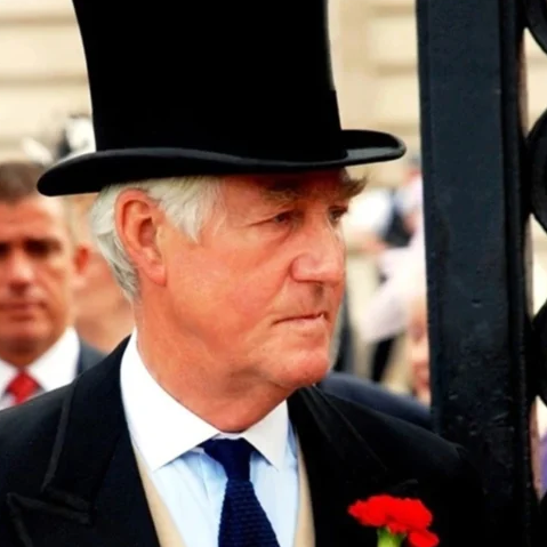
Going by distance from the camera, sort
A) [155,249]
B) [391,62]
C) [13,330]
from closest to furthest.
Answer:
[155,249] → [13,330] → [391,62]

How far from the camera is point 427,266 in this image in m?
5.85

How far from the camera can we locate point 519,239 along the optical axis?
5773 mm

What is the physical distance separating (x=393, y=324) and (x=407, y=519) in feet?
39.8

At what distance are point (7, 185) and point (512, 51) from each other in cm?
532

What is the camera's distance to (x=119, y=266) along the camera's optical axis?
583cm

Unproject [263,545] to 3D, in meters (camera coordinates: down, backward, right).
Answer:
(0.39, -5.56, -0.01)

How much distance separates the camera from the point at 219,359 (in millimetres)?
5535

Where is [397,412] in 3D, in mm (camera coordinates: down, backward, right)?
(334, -9354, 299)

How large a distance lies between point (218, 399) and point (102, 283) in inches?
295

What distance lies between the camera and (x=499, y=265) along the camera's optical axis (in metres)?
5.79

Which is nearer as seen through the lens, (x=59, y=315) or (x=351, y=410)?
(x=351, y=410)

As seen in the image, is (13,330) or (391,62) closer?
(13,330)

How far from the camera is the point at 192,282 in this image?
18.2 feet

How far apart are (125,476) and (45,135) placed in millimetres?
9862

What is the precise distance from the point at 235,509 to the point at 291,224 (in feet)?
1.38

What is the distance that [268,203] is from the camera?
18.0 feet

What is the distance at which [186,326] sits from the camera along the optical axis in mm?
5581

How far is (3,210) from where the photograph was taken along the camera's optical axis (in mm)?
10989

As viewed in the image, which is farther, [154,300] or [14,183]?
[14,183]

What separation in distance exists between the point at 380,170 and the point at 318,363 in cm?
2938

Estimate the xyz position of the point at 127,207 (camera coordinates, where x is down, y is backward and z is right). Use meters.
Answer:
(-0.10, -5.69, -0.21)

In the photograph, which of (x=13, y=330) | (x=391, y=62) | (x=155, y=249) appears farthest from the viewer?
(x=391, y=62)
